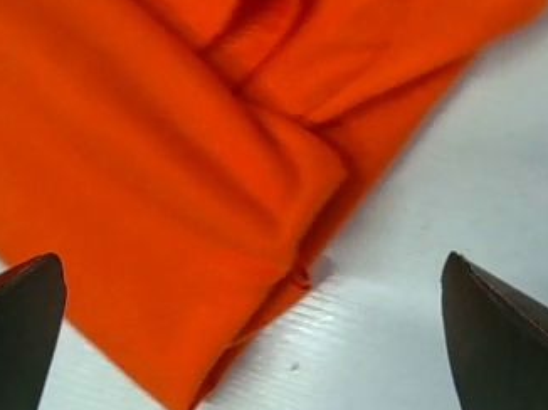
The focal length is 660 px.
What's the camera depth reading for the orange t-shirt at <142, 44> in cm? Answer: About 23.8 cm
the depth at point <138, 321> in cm? Answer: About 24.7 cm
distance point <427, 130> and the orange t-shirt at <142, 44>
Measure in cm. Answer: About 10.7 cm
Estimate the distance between the camera and point <194, 162>. Measure in cm. Answer: About 23.9 cm
Give an estimate of the distance between point <194, 162> and point <157, 320>. Measure in cm. Answer: About 6.0 cm
Along the viewing direction, how far away is point <446, 202> in cm? Answer: About 23.6 cm
I'd like the distance from the camera to point <409, 99>. Measure in cm. Answer: About 23.0 cm
